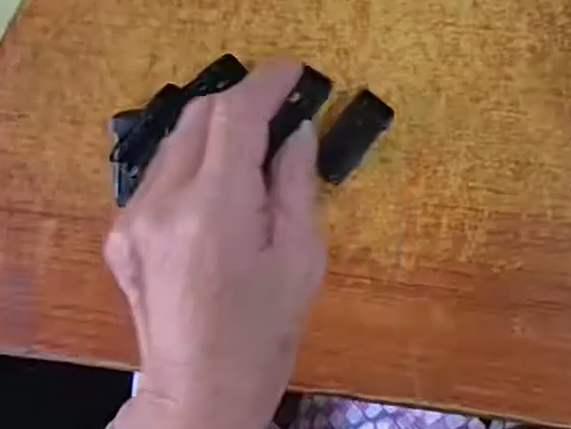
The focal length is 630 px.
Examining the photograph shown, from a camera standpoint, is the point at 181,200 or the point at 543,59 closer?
the point at 181,200

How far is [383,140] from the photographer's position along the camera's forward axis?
318 millimetres

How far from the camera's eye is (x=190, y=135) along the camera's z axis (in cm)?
25.8

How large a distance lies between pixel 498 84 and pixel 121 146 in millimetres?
187

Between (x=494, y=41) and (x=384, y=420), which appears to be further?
(x=384, y=420)

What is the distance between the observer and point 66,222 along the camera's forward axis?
362 millimetres

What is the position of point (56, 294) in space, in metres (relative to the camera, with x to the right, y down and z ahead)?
(-0.110, 0.036, 0.366)

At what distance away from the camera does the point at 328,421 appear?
1.468 feet

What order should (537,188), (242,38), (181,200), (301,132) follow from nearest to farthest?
(181,200)
(301,132)
(537,188)
(242,38)

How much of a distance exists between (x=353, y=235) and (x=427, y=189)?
4.3 centimetres

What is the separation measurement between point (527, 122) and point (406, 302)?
0.109 meters

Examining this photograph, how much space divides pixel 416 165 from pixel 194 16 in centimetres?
14.3

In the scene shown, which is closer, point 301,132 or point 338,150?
point 301,132

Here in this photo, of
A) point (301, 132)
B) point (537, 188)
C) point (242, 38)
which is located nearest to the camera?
point (301, 132)

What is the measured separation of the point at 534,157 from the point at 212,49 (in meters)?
0.177

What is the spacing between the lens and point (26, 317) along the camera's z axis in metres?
0.370

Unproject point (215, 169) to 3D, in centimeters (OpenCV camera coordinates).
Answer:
(-2.4, -1.8, 24.0)

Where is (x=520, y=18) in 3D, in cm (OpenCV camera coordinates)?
(11.8, -9.9, 29.5)

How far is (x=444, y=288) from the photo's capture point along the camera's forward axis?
1.031 feet

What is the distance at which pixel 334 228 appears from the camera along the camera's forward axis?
0.327m

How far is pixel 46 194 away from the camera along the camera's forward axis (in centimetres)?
36.2

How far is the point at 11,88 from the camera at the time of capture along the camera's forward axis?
0.367m
